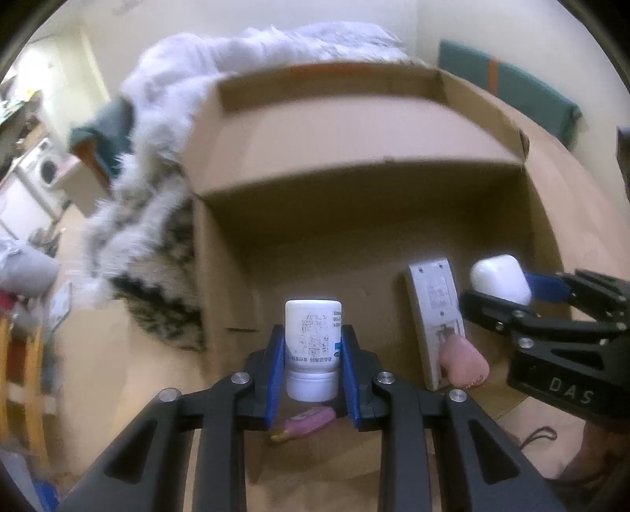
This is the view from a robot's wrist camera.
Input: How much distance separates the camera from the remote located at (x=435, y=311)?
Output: 19.7 cm
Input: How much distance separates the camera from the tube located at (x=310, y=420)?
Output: 16.5 cm
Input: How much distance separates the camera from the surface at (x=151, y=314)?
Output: 21.4 cm
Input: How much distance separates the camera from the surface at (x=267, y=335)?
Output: 21.5 cm
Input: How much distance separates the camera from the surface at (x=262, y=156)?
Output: 15.2 cm
